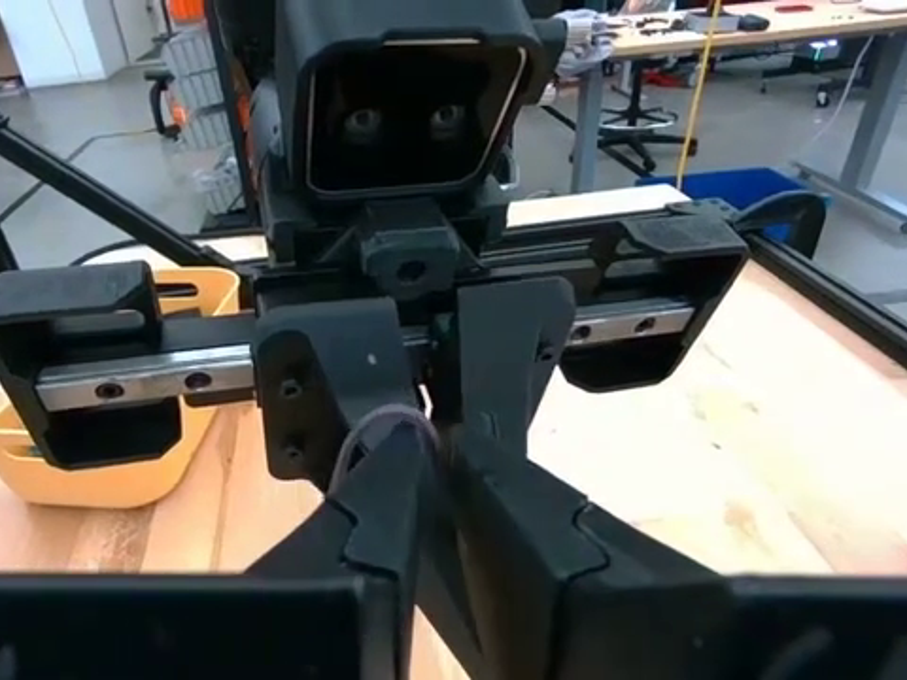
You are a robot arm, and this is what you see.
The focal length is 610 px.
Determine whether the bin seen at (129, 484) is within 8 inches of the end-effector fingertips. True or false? False.
